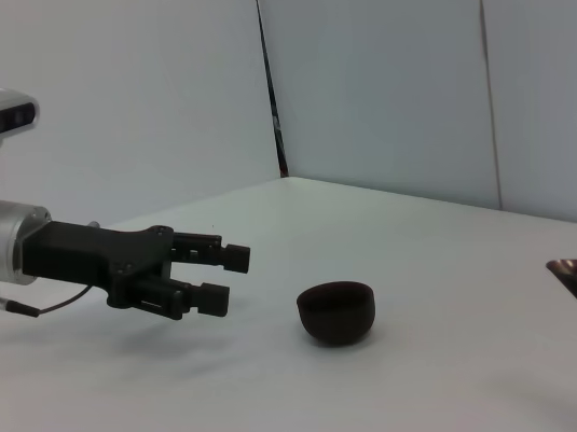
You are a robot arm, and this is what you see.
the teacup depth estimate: 0.41 m.
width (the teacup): 0.05 m.
